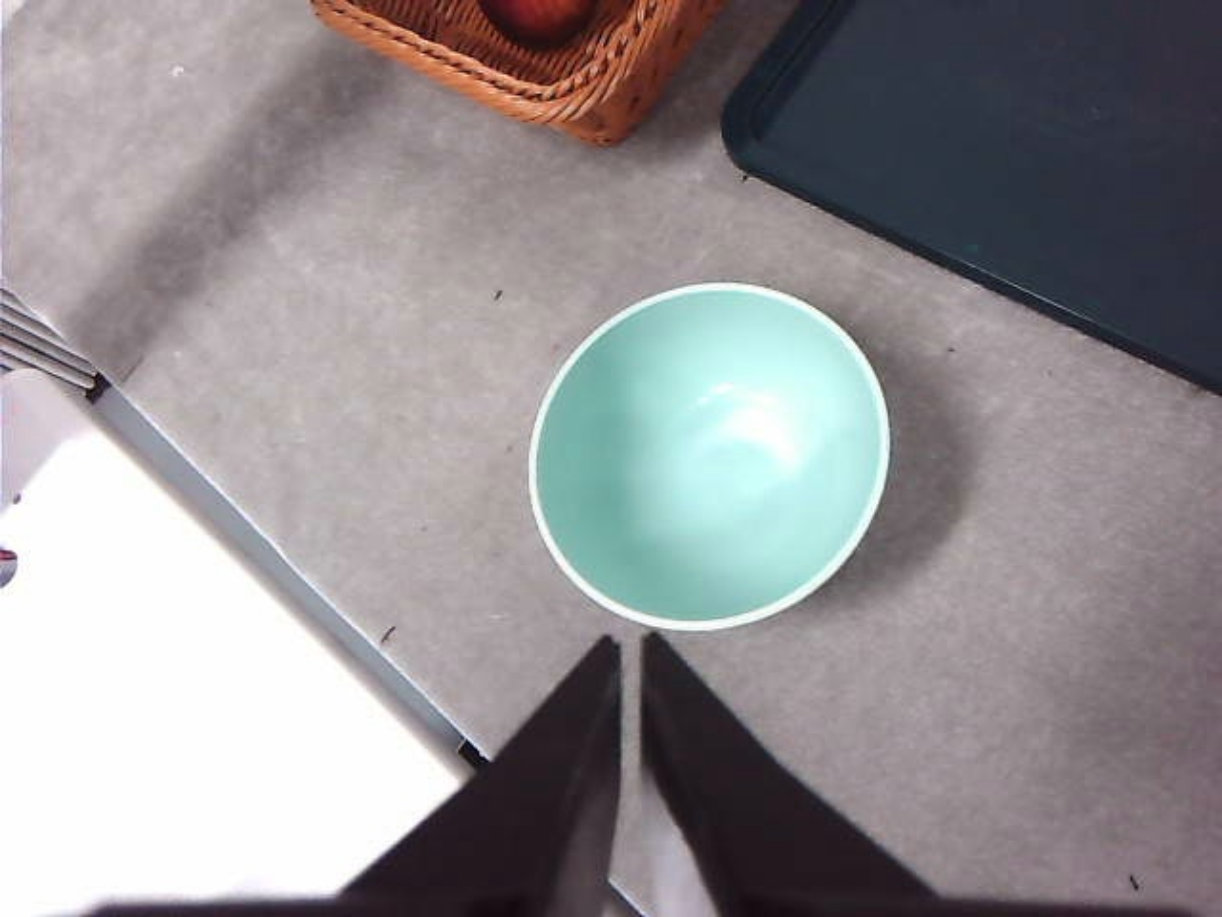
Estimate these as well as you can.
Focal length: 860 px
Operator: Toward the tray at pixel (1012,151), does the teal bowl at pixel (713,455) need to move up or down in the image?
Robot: up
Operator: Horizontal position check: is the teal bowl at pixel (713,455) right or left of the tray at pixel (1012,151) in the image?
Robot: left
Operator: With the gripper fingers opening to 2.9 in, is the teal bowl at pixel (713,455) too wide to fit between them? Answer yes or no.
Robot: yes
